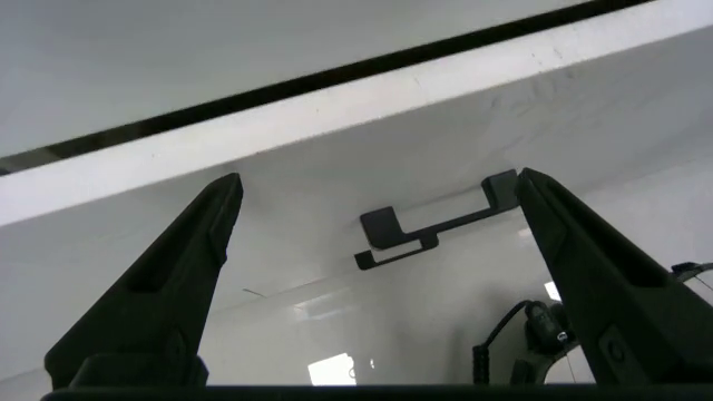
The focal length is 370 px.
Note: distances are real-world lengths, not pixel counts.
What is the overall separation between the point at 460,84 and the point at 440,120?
0.052 ft

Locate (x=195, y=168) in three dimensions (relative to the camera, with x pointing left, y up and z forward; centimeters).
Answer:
(5.3, 1.3, 12.1)

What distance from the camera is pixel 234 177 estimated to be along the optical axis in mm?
124

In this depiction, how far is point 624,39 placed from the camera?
135 millimetres

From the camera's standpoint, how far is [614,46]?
5.27 inches

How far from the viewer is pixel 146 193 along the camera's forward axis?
125 mm

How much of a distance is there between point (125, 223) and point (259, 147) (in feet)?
0.204

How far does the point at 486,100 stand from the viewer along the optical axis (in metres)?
0.138

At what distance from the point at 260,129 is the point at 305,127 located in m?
0.016

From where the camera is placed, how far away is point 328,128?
0.126 meters

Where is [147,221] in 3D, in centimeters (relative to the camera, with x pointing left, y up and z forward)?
(8.1, -0.5, 14.1)

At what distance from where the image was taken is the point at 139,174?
0.123 meters

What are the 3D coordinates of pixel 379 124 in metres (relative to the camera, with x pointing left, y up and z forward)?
(-0.009, 0.030, 0.130)

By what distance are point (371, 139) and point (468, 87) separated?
0.040 metres

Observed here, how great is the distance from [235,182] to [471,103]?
0.090 meters

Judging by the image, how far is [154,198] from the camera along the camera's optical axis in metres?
0.129

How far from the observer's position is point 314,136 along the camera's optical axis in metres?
0.125
